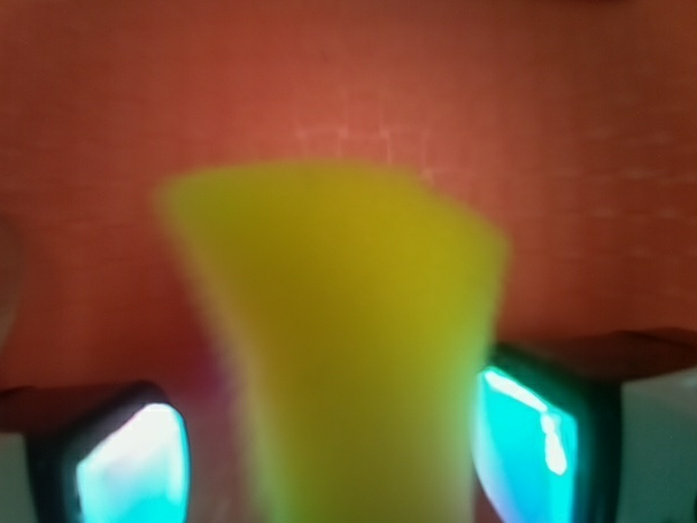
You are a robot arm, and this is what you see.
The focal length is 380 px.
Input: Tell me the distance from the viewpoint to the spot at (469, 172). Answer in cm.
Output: About 8.9 cm
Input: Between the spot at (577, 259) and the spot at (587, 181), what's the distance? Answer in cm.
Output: About 1.9 cm
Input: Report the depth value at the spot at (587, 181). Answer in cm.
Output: About 9.2 cm
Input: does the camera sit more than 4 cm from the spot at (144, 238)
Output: Yes
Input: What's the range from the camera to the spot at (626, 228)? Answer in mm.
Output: About 93 mm
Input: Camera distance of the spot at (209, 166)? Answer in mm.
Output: About 83 mm
